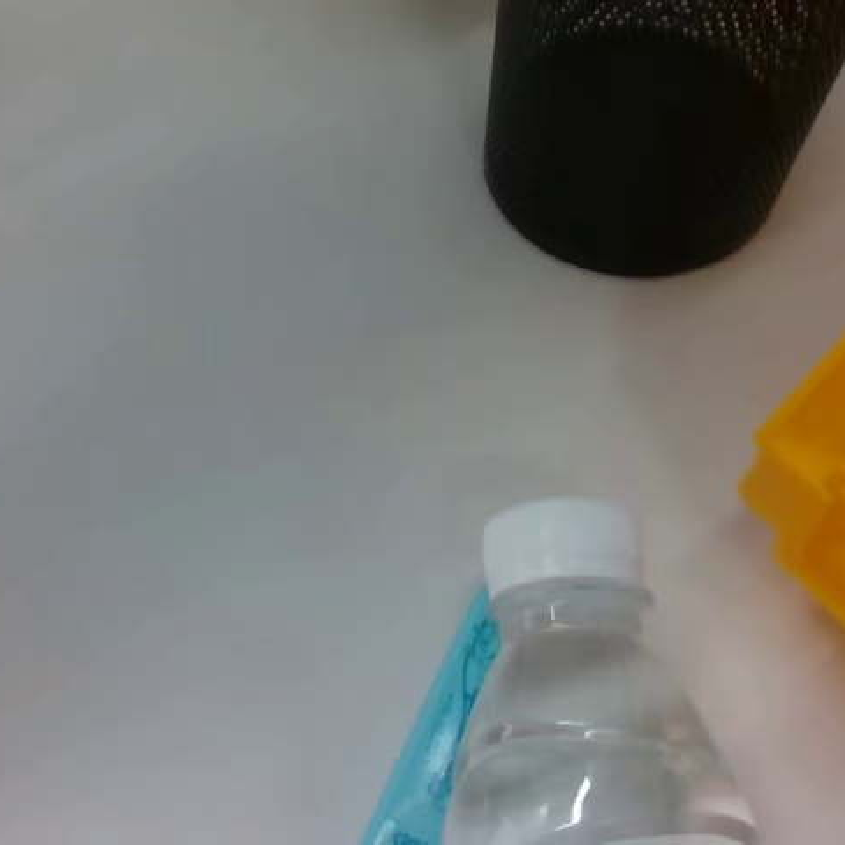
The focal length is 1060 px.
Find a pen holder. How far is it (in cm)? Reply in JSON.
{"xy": [661, 124], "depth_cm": 22.7}
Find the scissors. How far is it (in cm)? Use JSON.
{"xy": [439, 720], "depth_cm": 22.6}
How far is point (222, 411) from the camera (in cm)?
26.4
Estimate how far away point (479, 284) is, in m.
0.277
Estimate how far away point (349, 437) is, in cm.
26.0
